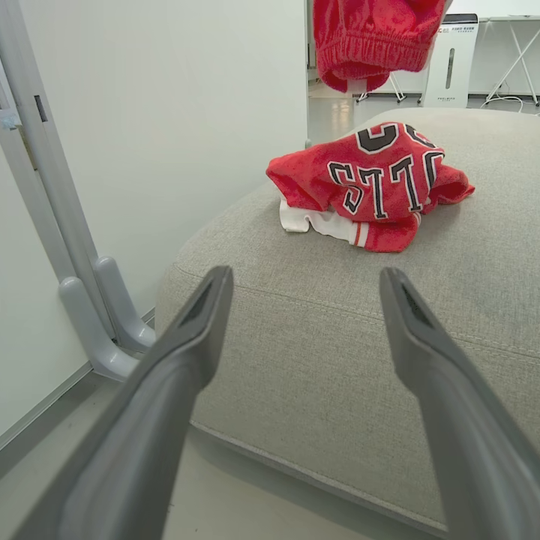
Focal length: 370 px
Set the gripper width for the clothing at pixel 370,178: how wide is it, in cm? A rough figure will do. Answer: Approx. 12 cm.
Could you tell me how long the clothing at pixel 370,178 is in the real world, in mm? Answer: Approx. 193 mm.
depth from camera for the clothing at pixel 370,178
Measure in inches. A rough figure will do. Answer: Approx. 14 in.
